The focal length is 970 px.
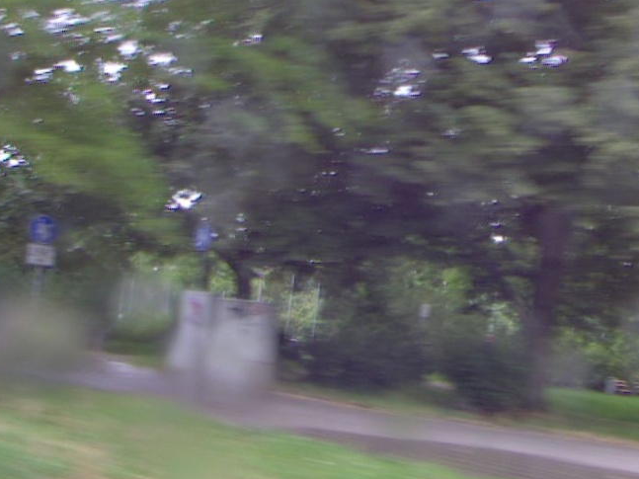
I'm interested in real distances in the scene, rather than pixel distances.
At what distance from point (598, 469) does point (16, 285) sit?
675 inches

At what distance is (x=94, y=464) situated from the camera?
290 inches

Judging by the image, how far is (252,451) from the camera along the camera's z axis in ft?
27.6

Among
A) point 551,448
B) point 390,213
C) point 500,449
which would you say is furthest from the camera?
point 390,213

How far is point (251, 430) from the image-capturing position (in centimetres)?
979

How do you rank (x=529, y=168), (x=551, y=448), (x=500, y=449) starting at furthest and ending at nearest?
1. (x=529, y=168)
2. (x=551, y=448)
3. (x=500, y=449)

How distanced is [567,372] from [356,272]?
27120 mm

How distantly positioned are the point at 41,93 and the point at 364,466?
697cm

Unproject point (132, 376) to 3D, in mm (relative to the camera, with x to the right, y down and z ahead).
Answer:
(-3033, 2158, 15804)

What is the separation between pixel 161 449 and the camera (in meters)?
8.24

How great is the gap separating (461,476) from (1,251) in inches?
866

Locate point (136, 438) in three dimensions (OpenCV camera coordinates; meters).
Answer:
(-1.60, 1.68, 8.48)

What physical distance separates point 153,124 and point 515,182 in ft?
41.8

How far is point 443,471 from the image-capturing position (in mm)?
8258

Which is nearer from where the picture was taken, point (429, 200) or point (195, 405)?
point (195, 405)

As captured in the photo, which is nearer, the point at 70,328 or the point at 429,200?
the point at 429,200

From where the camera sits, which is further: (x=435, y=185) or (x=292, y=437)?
(x=435, y=185)

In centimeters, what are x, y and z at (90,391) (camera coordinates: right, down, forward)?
(-275, 176, 1163)

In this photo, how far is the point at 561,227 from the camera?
17067mm

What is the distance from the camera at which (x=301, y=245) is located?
1427 cm

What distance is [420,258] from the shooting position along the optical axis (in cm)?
1398

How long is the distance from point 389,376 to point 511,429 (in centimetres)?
299

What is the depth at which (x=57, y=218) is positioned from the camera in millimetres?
22628
